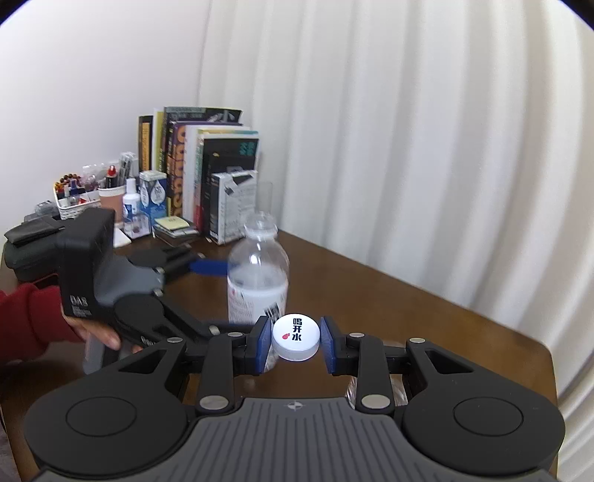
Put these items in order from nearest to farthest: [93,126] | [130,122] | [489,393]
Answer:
1. [489,393]
2. [93,126]
3. [130,122]

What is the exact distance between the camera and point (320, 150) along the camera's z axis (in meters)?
0.581

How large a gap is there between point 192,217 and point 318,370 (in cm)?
44.4

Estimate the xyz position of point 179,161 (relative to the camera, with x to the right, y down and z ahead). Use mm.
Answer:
(-251, -204, 543)

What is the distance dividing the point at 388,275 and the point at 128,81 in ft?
2.813

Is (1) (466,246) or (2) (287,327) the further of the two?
(1) (466,246)

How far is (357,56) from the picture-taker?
43.7 cm

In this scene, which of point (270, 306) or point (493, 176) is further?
point (493, 176)

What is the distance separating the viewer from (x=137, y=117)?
0.644 metres

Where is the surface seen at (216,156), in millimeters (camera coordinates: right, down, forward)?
(-157, -198, 517)

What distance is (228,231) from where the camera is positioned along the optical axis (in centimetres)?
55.6

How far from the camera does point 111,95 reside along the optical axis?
55.4cm

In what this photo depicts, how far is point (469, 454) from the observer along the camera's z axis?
35 millimetres

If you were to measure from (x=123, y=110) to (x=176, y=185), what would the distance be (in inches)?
13.54

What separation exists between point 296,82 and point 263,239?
0.470m

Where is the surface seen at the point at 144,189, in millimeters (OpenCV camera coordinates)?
(-332, -145, 536)

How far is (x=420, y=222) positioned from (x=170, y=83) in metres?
0.797

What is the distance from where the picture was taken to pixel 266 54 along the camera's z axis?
550mm

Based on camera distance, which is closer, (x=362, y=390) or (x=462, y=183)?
(x=362, y=390)

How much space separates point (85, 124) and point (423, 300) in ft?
3.039

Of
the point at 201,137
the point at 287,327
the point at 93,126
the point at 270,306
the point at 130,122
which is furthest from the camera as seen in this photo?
the point at 130,122

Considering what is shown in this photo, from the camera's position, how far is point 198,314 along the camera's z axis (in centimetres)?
37.1

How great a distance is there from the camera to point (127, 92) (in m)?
0.584
